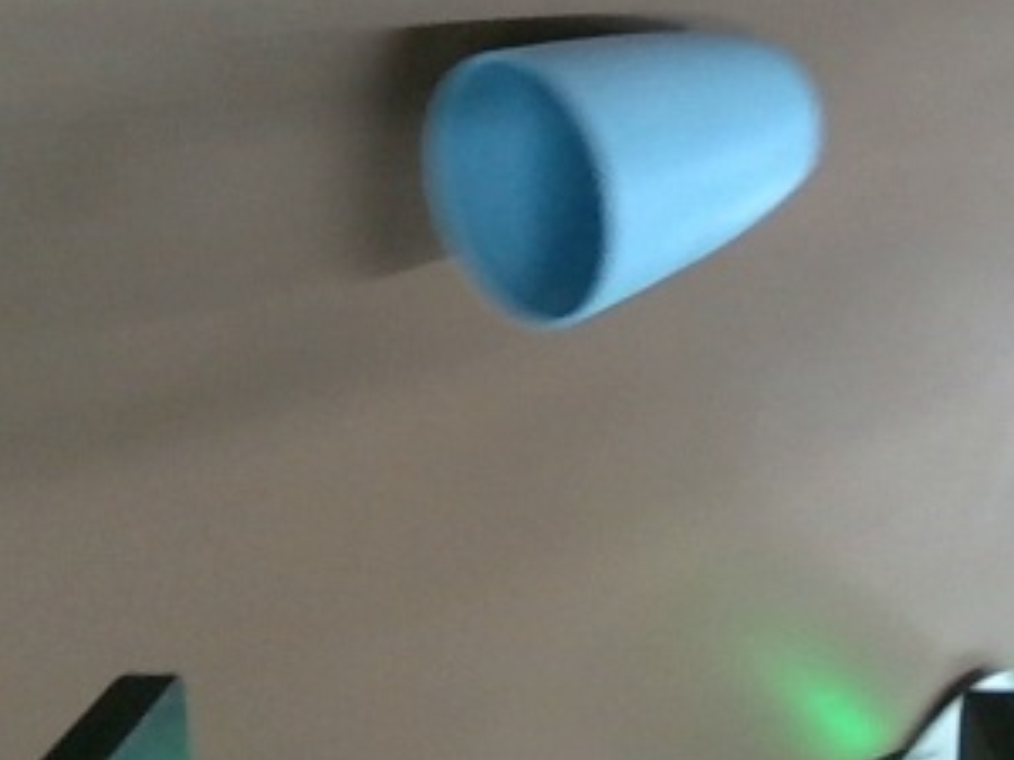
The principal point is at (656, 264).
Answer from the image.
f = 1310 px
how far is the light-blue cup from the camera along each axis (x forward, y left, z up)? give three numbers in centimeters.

(33.5, 1.3, 2.6)

